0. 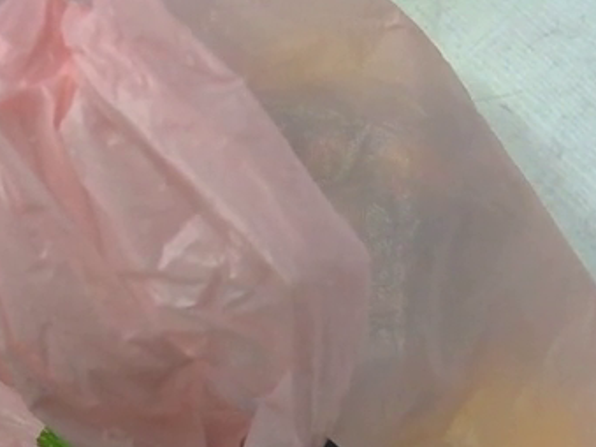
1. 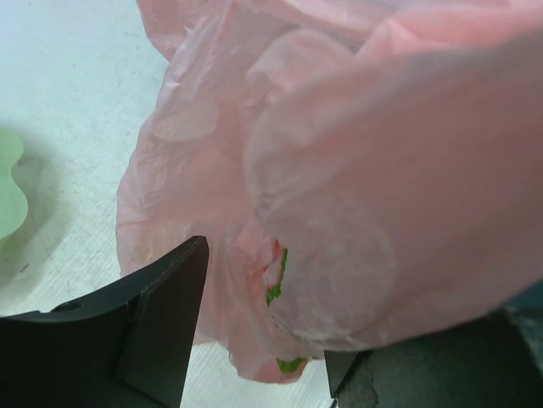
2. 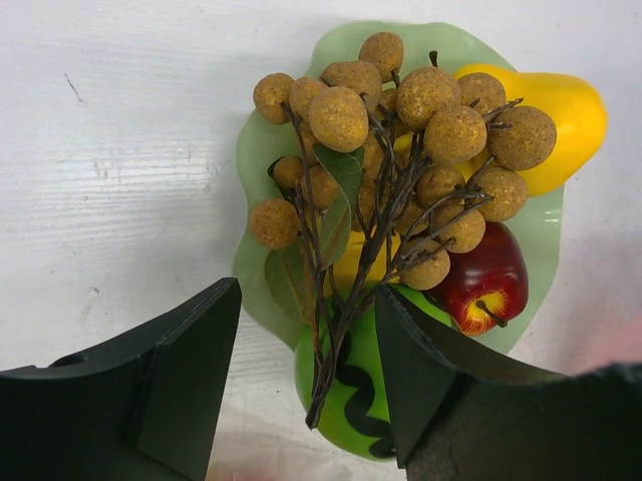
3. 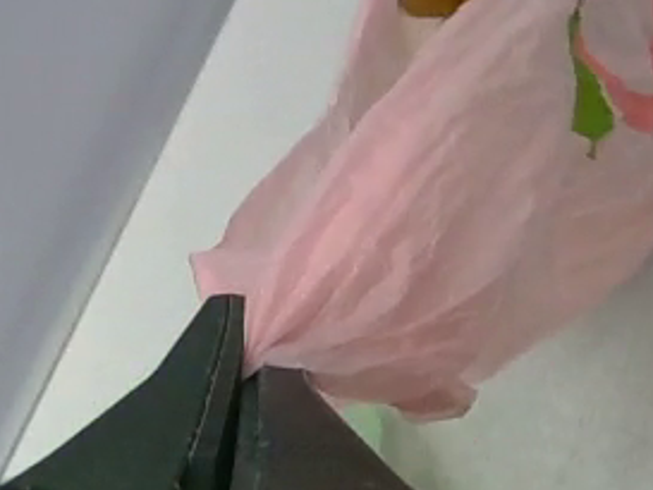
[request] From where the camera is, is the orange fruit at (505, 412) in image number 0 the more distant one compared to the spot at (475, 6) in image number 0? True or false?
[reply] false
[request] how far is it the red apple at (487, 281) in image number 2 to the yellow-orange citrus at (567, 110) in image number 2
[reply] about 9.7 centimetres
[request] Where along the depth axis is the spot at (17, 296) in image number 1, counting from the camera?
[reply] about 34.7 centimetres
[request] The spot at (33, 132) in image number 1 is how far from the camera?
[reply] about 40.3 centimetres
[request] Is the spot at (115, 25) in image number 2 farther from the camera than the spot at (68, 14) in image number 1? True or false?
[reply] false
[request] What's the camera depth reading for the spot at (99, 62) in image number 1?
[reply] about 43.3 centimetres
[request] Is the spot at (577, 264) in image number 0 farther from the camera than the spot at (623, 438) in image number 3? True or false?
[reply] false
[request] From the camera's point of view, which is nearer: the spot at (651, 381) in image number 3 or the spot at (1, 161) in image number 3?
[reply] the spot at (651, 381) in image number 3
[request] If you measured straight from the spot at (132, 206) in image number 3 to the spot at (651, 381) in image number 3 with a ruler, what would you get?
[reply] about 39.6 centimetres
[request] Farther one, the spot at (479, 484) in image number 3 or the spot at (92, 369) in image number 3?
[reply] the spot at (92, 369) in image number 3
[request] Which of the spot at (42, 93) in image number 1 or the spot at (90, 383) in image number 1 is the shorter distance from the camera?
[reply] the spot at (90, 383) in image number 1
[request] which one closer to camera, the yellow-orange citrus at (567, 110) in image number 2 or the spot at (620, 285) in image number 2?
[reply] the yellow-orange citrus at (567, 110) in image number 2
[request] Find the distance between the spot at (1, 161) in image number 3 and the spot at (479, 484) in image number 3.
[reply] about 39.9 centimetres
